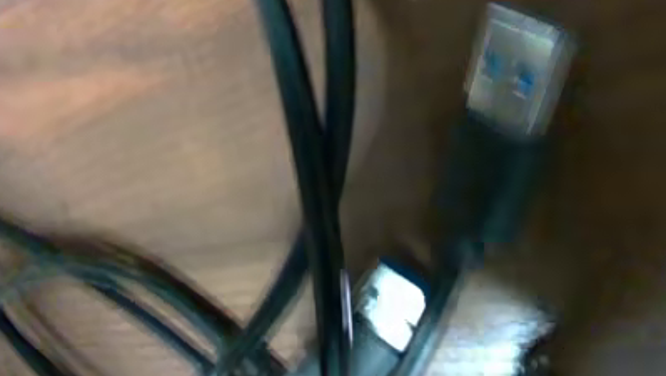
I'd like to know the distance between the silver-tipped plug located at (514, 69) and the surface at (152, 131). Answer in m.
0.079 m
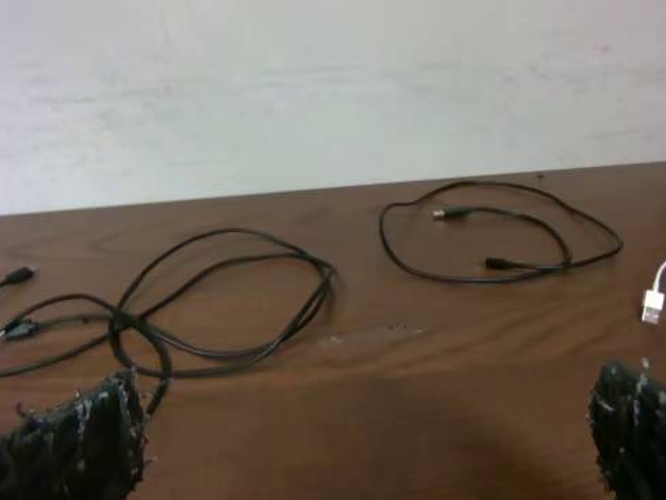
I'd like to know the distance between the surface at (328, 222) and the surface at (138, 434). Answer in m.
0.445 m
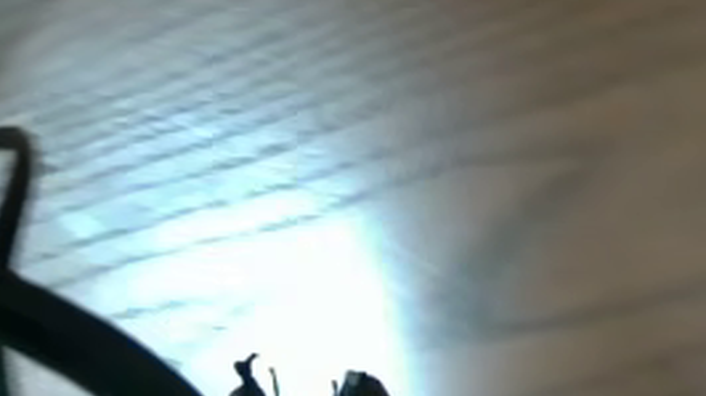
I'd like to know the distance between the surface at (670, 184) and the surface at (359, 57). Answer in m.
0.090 m
